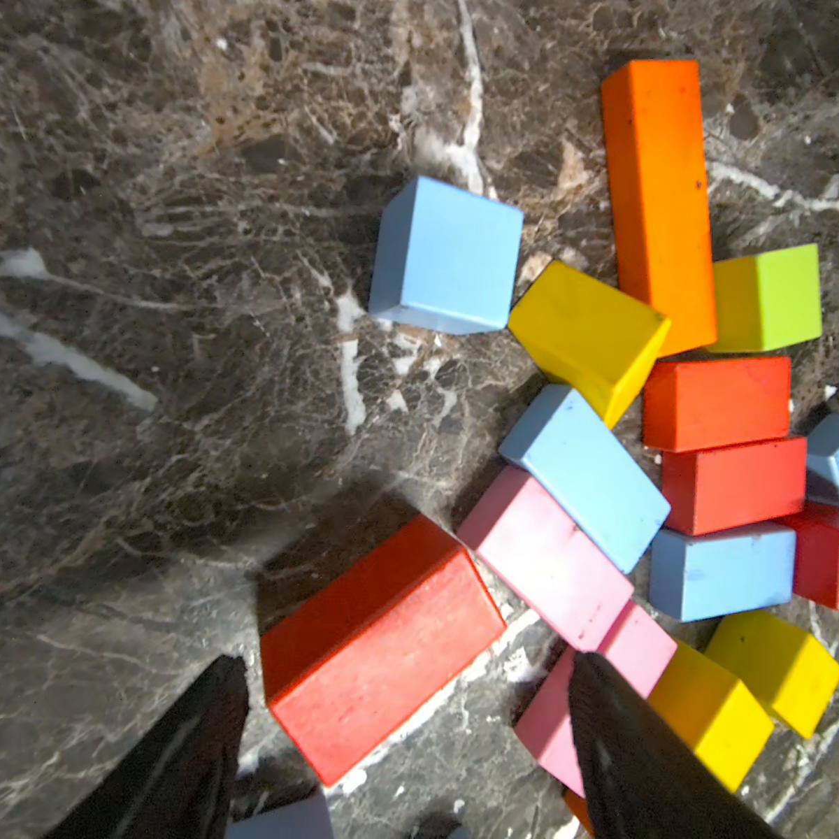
Where do I need to move, side to side and up and down, to be pointing at the blue blocks at pixel (444, 256)? Answer in centimetres. Round it.
=> 1 cm to the right and 7 cm up.
What's the approach distance from the fingertips to the blue blocks at pixel (444, 256)? Answer in centimetres. Round it.
=> 6 cm ahead.
